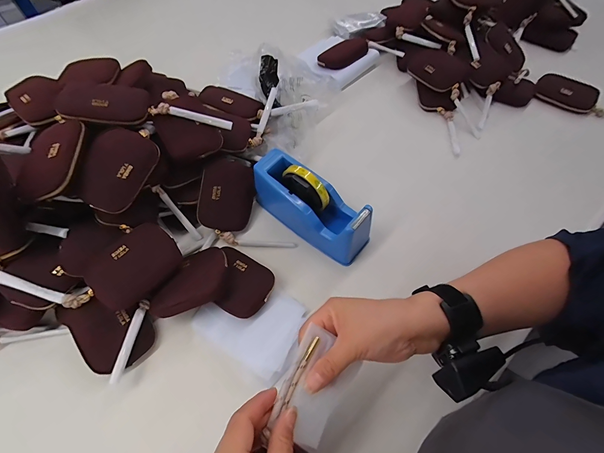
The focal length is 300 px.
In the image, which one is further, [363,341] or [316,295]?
[316,295]

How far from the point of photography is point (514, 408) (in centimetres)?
24.4

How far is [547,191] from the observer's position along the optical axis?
1.247 meters

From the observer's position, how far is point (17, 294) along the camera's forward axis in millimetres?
388

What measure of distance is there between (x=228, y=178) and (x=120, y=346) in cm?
28.7

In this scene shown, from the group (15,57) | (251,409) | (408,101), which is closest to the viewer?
(251,409)

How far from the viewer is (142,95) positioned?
1.536 feet

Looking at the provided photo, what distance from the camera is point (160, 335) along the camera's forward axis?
16.93 inches

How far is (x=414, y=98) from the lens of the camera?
2.212ft

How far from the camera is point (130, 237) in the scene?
410 millimetres

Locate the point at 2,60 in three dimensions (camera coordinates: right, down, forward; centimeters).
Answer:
(-98.6, -54.7, 98.4)

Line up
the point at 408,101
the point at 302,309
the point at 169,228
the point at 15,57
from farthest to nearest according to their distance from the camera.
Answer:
the point at 15,57
the point at 408,101
the point at 169,228
the point at 302,309

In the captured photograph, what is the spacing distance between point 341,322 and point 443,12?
2.582ft

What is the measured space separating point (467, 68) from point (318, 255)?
1.790 ft

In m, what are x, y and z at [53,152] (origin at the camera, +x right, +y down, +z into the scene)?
(-0.321, -0.096, 0.385)

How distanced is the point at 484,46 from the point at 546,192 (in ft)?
2.954

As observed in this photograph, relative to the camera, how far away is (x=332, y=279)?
49.0 cm

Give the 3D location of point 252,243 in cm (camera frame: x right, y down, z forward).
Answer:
(-8.2, 2.9, 49.7)

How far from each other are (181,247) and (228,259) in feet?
0.350

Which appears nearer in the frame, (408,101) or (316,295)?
(316,295)

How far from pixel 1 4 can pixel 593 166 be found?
3008 mm

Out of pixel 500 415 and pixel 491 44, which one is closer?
pixel 500 415

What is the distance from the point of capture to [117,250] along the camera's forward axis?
40.3 cm
